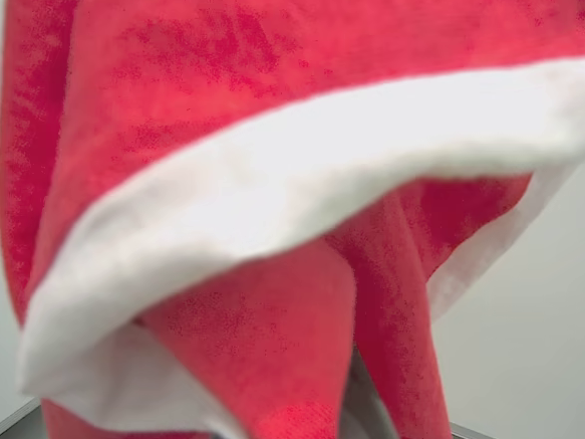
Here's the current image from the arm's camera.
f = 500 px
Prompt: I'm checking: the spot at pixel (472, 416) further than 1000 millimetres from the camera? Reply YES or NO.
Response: NO.

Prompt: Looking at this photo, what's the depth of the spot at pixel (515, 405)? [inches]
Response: 24.6 inches.

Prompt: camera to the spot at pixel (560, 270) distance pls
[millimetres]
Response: 551 millimetres.

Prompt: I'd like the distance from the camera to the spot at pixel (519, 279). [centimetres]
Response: 57.5 centimetres.

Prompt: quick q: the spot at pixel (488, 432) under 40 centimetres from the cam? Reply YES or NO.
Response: NO.

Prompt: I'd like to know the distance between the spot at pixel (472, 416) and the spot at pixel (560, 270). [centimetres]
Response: 24.8 centimetres.

